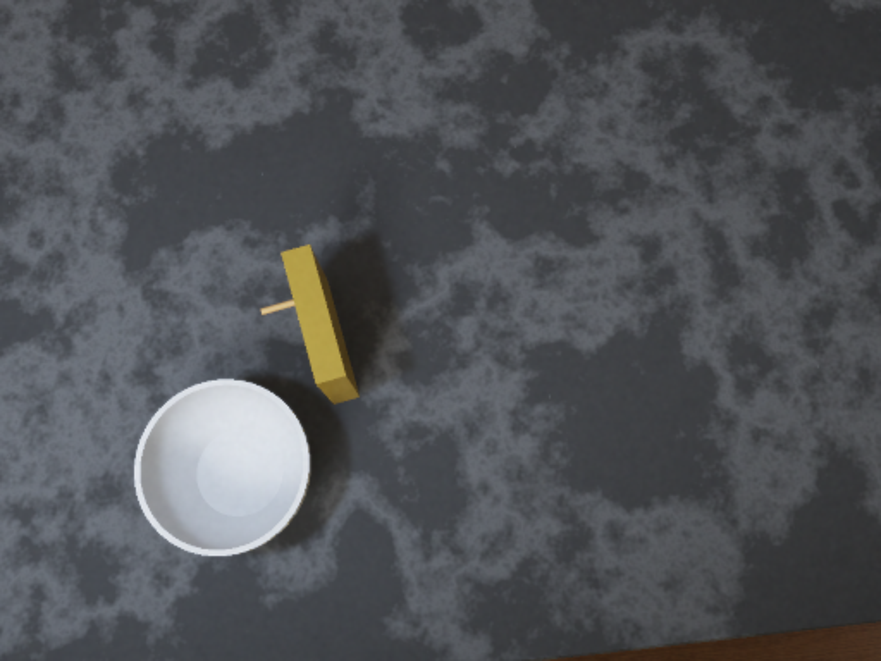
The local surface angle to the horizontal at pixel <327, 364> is 0°.
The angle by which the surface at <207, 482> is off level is 1°.
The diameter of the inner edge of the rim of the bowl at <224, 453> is 12.2 cm.
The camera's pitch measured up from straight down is 13°.
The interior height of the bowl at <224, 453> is 5.9 cm.
